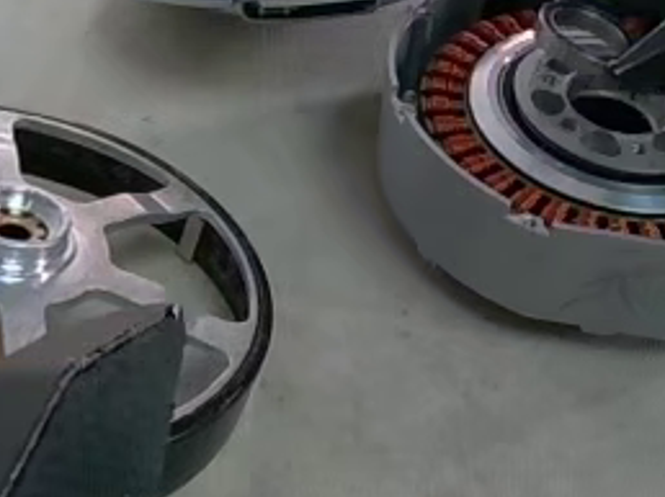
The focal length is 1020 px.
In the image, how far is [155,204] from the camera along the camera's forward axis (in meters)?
0.177

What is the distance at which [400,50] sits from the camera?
8.26 inches

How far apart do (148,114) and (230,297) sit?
0.067 metres

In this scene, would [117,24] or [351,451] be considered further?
[117,24]

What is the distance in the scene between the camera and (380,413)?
0.580 feet

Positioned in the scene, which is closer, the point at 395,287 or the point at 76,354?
the point at 76,354

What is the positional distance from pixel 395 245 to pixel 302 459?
55mm

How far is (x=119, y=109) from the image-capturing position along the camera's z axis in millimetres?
227

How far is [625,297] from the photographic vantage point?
0.602 ft

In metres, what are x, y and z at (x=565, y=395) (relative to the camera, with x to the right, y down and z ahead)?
(0.043, 0.027, 0.183)

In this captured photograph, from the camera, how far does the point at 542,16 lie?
0.677 ft

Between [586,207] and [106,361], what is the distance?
0.402 feet

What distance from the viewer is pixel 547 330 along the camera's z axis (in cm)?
19.4

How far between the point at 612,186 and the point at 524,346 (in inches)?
1.36

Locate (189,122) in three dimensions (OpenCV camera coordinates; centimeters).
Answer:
(-3.1, -2.8, 22.6)

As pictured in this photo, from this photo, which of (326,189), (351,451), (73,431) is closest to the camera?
(73,431)

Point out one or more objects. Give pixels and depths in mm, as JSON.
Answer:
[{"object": "housing", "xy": [612, 171], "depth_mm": 191}]

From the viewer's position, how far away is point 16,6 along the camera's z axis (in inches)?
9.94
